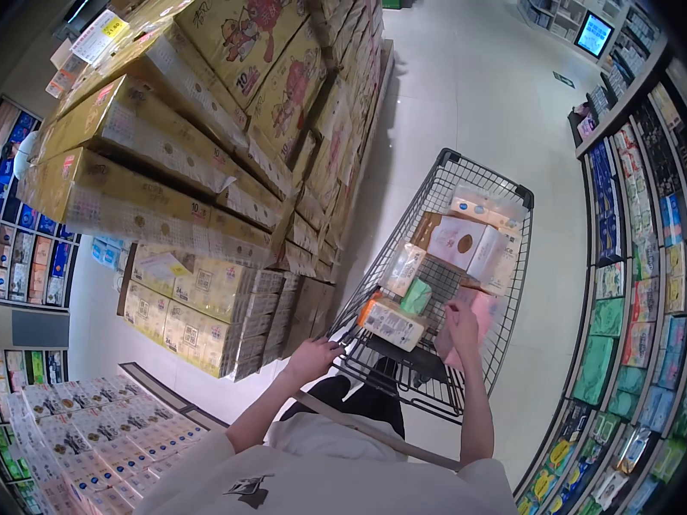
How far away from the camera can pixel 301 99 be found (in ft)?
2.078

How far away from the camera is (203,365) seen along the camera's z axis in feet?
1.834

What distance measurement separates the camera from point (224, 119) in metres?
0.350

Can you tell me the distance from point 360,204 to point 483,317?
1.093 metres

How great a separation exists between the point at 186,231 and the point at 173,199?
0.054 metres

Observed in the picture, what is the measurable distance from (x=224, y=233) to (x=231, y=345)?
1.044 ft

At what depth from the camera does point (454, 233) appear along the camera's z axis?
780 mm

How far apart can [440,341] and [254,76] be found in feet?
3.261

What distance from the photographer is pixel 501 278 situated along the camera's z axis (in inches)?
27.04

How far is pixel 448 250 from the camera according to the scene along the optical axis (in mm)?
760

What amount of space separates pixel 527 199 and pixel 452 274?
0.422 m

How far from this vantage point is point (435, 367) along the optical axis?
0.739 m

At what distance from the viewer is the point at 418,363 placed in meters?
0.715

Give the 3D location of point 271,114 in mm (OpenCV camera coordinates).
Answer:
(-160, -331, 526)

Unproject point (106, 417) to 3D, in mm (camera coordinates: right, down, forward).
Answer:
(-1329, 908, 810)

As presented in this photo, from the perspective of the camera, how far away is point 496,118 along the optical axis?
1.537 metres

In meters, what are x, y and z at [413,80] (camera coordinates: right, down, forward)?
(0.565, -1.388, 1.676)
